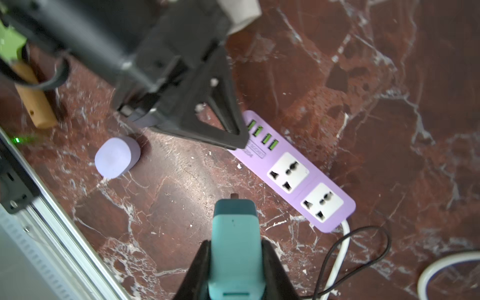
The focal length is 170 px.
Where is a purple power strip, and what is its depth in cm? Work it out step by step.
Location: (257, 156)
Edges: (274, 190), (303, 156)
Size in the image = √((303 - 274)² + (190 - 156)²) = 45 px
Physical size ≈ 4.8 cm
Distance = focal length · physical size / size in the image = 170 · 4.8 / 45 = 18.1 cm
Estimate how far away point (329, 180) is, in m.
0.182
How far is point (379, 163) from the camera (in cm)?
20.1
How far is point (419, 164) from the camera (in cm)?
19.5
